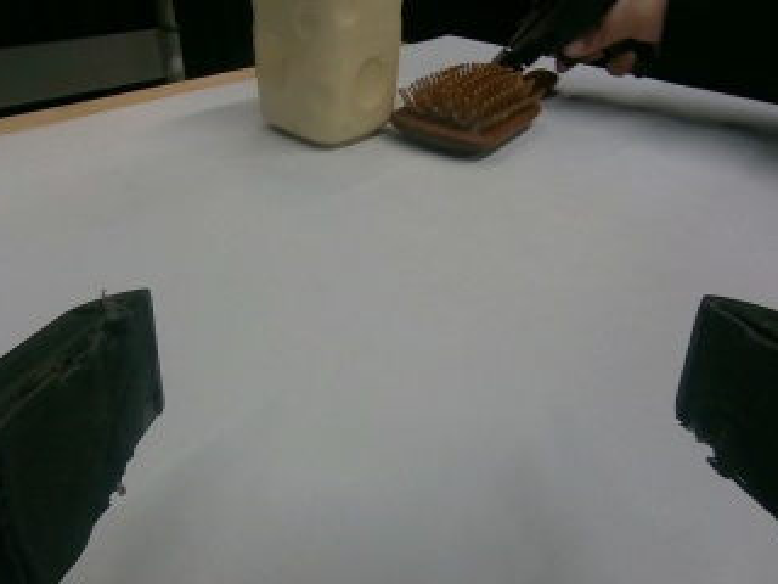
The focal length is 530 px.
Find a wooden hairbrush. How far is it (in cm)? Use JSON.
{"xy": [470, 105], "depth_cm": 37.0}
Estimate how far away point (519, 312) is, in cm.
23.6
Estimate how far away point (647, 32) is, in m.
0.425
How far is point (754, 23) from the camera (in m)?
0.386
